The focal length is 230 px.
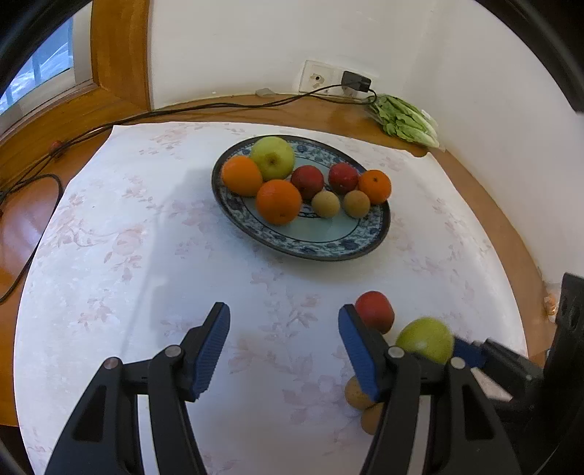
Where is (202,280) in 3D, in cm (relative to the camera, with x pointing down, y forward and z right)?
(2.2, 14.9, -5.6)

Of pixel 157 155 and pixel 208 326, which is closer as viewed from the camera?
pixel 208 326

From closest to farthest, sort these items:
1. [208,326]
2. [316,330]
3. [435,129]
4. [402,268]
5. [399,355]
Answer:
1. [399,355]
2. [208,326]
3. [316,330]
4. [402,268]
5. [435,129]

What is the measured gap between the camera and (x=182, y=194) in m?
0.189

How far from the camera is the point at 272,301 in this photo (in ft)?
0.497

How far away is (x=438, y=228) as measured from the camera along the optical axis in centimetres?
24.3

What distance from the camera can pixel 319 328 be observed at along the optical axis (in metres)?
0.147

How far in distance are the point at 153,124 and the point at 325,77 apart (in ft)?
1.343

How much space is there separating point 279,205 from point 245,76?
0.378m

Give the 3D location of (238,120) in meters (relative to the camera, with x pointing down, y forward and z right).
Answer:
(-0.204, 0.309, -0.070)

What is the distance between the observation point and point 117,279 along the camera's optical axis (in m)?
0.132

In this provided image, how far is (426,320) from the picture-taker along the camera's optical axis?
0.119m

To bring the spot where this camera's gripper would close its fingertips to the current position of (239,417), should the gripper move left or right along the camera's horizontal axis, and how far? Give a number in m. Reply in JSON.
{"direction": "left", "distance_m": 0.025}

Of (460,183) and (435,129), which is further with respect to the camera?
(435,129)

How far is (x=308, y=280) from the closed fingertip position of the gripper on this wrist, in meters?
0.043

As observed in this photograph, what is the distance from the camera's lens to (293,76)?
39.5cm

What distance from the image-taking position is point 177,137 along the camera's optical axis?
24.6 centimetres

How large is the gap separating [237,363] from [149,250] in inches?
4.18

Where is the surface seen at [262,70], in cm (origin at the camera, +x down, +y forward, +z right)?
(-37.1, 35.5, -4.3)

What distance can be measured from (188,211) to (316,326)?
138mm

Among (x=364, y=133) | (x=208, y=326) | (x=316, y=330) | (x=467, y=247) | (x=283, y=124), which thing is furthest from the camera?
(x=364, y=133)

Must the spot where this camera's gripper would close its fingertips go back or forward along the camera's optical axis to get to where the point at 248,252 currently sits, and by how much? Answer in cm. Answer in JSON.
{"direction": "forward", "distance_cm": 3.9}

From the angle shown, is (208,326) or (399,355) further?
(208,326)

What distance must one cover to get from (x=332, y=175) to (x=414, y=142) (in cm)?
38.3

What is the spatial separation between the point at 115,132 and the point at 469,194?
2.291 ft

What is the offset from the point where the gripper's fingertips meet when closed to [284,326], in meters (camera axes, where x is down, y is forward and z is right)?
(0.016, 0.013, 0.001)

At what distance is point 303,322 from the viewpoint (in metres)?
0.147
